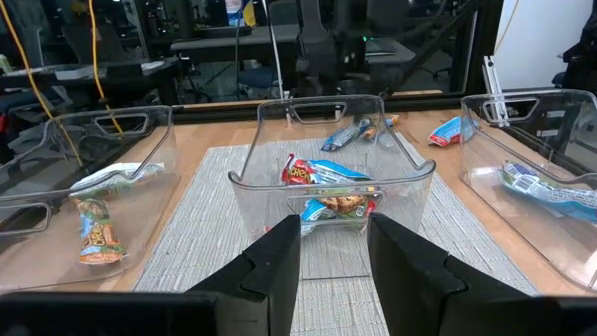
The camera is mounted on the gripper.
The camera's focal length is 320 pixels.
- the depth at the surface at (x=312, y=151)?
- Around 56.5 cm
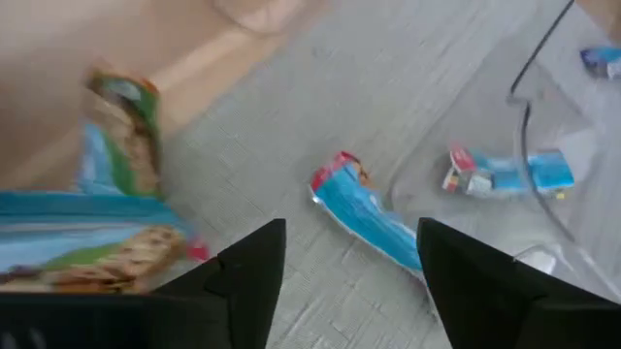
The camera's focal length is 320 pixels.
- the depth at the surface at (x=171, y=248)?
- Around 12.9 cm
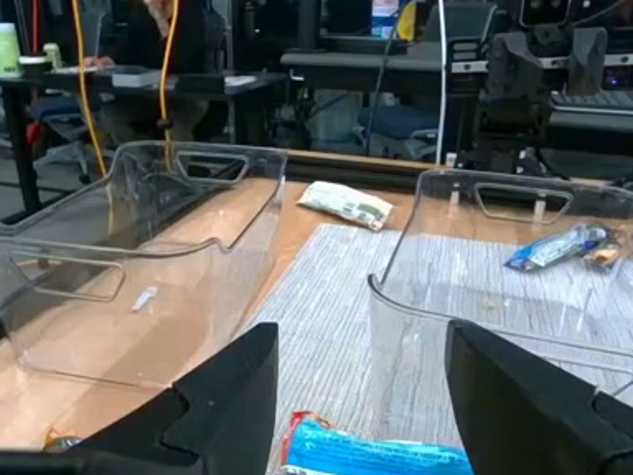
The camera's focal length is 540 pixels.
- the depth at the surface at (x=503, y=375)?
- Around 8.0 cm
